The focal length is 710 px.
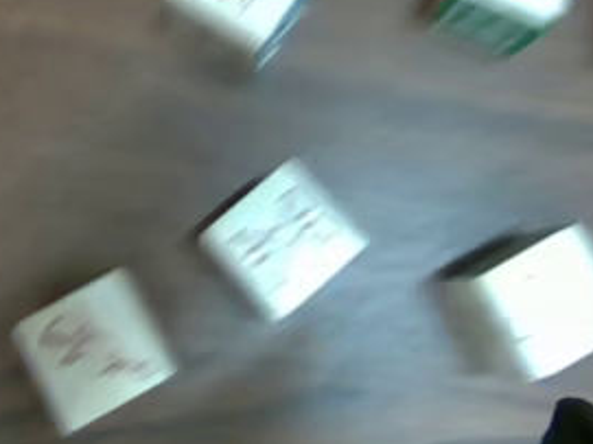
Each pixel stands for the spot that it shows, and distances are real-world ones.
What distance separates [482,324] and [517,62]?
0.283 ft

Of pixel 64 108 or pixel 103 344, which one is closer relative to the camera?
pixel 103 344

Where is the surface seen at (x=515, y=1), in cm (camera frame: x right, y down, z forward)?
(6.1, -6.2, 20.2)

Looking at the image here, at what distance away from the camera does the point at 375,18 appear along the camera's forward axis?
0.230m

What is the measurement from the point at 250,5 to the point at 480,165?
0.088 m

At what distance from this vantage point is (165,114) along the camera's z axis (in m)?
0.218

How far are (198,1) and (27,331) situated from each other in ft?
0.324

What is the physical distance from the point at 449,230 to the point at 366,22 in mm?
71

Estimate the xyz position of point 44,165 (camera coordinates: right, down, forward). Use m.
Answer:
(-0.077, -0.017, 0.212)

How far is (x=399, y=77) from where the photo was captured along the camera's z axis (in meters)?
0.228

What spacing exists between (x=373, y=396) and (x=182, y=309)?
6.2 cm

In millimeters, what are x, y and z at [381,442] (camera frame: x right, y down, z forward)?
(24, 65, 215)

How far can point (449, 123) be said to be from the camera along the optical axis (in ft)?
0.749

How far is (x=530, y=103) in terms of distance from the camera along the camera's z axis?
232 millimetres

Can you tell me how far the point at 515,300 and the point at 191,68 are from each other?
0.382ft

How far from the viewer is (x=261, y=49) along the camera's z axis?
194 mm

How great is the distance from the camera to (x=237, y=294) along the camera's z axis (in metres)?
0.214

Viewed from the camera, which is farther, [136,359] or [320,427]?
[320,427]

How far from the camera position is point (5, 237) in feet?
0.683

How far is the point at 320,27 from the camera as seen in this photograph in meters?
0.227

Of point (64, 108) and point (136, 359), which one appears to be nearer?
point (136, 359)
